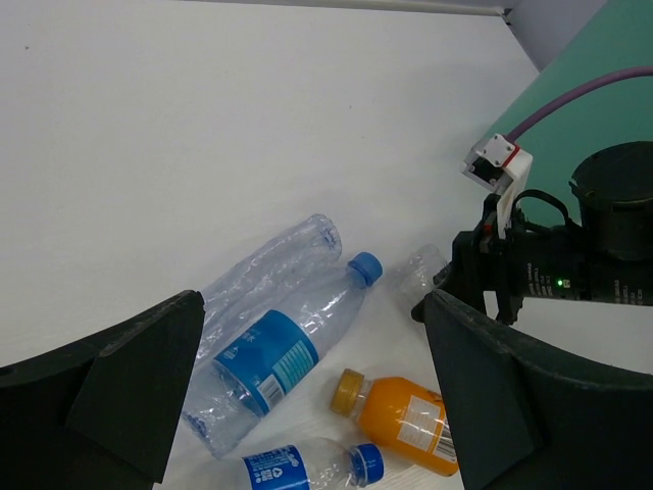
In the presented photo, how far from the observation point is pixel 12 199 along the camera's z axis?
346mm

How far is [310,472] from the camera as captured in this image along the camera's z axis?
304 mm

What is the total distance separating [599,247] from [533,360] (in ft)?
0.815

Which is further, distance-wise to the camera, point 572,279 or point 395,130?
point 395,130

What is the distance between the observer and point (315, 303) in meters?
0.367

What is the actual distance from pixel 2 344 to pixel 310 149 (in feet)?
1.152

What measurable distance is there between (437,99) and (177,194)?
0.424 meters

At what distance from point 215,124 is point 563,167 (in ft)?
1.342

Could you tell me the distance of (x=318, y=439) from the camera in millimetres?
343

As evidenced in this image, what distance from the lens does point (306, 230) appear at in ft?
1.286

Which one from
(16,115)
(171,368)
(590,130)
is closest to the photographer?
(171,368)

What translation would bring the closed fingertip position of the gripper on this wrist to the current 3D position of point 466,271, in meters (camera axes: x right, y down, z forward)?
(0.117, 0.000, 0.172)

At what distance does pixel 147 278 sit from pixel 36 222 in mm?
106

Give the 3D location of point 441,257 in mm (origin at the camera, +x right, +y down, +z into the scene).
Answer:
(135, 8, 482)

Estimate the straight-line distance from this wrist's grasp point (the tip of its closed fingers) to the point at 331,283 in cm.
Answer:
24.2

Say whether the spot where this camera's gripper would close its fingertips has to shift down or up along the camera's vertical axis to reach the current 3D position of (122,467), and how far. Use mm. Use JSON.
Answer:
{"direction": "down", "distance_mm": 34}

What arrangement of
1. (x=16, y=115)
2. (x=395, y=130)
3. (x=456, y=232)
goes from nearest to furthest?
(x=16, y=115)
(x=456, y=232)
(x=395, y=130)

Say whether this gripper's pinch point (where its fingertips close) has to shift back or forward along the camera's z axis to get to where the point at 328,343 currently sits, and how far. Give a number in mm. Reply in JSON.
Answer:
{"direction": "forward", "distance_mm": 208}

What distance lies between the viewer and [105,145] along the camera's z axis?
0.397 m

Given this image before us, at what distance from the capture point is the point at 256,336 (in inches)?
12.90

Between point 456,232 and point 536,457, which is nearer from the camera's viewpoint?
point 536,457

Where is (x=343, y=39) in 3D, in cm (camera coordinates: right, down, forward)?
(2.1, -31.9, 59.9)

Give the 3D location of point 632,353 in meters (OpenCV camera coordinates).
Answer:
(0.407, 0.138, 0.531)

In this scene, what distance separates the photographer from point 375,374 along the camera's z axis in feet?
1.294

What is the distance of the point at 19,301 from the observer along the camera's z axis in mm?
316

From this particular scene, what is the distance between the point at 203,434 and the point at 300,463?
0.079 m

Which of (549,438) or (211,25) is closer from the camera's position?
(549,438)
